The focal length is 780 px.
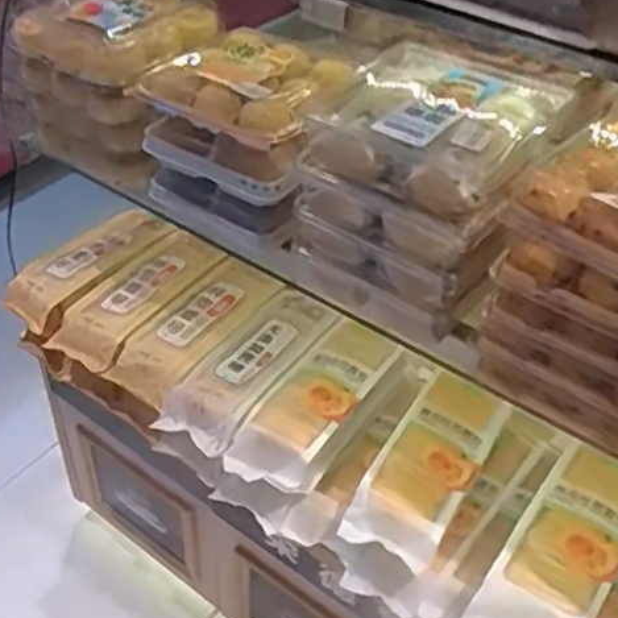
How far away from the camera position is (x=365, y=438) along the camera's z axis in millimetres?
1119

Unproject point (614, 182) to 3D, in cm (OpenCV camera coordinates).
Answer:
(25.3, -10.3, 69.8)

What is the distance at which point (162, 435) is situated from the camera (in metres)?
1.08

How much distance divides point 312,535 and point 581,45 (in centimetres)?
64.8

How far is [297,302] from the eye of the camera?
1.21 m

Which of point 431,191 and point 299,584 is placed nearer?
point 431,191

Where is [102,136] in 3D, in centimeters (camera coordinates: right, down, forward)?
(-27.0, -22.3, 102.8)

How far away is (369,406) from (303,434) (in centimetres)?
14.9

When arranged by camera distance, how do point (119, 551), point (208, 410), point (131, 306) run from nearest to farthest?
1. point (208, 410)
2. point (131, 306)
3. point (119, 551)

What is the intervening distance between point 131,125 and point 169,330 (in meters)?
0.30

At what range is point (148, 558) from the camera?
1.61 m

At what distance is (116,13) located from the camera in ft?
3.18

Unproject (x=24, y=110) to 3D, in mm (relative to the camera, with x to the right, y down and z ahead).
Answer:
(-392, -272, 1080)

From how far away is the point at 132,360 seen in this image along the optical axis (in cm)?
110.1

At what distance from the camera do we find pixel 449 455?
40.17 inches

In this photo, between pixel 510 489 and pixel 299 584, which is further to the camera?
pixel 299 584

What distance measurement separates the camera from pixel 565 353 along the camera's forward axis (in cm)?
74.4

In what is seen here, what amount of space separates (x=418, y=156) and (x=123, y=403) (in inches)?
25.39

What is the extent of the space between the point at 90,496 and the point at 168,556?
205mm

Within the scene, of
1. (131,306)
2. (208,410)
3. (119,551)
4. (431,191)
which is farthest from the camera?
(119,551)

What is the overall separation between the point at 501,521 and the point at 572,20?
2.003 ft

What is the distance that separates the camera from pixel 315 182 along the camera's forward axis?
2.684ft
